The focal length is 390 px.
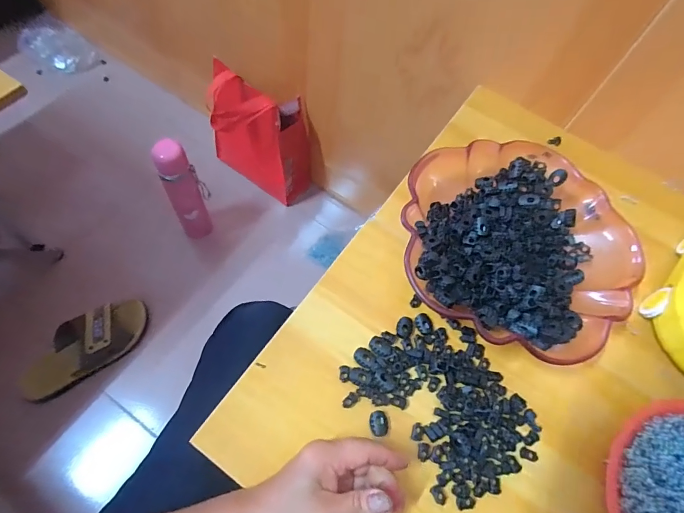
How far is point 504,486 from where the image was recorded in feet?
1.167

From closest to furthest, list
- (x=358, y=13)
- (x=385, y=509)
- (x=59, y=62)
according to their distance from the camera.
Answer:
(x=385, y=509) → (x=358, y=13) → (x=59, y=62)

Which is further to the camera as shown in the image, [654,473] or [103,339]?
[103,339]

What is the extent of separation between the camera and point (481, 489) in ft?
1.155

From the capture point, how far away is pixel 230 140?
96.7 cm

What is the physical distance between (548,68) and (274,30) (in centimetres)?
55.4

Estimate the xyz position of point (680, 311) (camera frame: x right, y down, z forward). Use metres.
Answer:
(0.340, 0.055, 0.396)

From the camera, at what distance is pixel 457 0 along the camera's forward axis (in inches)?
21.07

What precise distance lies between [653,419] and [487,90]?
0.449 m

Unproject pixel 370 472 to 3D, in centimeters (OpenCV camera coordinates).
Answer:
(2.3, 17.6, 32.1)

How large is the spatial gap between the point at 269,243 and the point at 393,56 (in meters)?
0.532

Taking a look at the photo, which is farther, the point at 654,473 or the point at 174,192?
the point at 174,192

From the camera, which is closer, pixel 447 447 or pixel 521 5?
pixel 447 447

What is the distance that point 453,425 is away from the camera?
14.63 inches

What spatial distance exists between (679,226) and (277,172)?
76.6 cm

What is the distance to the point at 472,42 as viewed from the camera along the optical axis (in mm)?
557

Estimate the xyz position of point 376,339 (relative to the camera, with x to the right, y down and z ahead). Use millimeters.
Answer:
(35, 84, 399)

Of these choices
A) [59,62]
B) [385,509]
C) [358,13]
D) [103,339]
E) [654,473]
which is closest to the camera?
[385,509]

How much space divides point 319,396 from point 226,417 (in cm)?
8.8

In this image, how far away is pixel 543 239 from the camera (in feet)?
1.478

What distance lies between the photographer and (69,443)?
776 millimetres

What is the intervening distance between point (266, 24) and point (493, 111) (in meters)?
0.527

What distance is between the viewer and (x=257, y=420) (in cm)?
36.6
